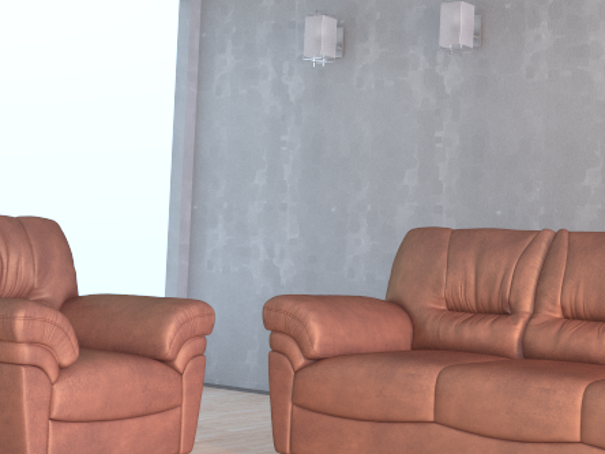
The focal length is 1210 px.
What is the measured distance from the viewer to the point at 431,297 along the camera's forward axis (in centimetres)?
505

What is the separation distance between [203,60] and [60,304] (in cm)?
290

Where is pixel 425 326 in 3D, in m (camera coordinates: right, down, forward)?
(0.51, 0.41, 4.96)

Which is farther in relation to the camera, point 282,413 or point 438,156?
point 438,156

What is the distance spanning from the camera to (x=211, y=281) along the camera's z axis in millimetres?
7266

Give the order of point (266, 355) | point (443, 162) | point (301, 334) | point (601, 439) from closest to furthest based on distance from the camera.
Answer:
1. point (601, 439)
2. point (301, 334)
3. point (443, 162)
4. point (266, 355)

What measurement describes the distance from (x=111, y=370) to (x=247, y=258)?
2.92 meters

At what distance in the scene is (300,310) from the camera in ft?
15.1

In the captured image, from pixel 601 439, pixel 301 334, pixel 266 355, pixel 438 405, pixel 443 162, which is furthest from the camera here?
pixel 266 355

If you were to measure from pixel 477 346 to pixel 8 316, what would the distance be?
1.85 m

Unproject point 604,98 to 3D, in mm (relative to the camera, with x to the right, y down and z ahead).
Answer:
(1448, -614, 5729)

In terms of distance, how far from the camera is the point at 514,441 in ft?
13.2

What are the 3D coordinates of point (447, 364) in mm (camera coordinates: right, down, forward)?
(519, 492, 4296)

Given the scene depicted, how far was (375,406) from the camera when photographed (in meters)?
4.34

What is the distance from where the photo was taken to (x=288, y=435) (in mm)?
4612

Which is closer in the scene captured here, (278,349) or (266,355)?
(278,349)

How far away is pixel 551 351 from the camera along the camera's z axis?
15.0 ft

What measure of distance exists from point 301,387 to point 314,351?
5.8 inches

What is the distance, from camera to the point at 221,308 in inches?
284

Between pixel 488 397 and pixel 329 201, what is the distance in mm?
2826

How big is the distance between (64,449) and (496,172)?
9.40ft

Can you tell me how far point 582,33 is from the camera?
5.82 metres

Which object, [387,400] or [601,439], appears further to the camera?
[387,400]
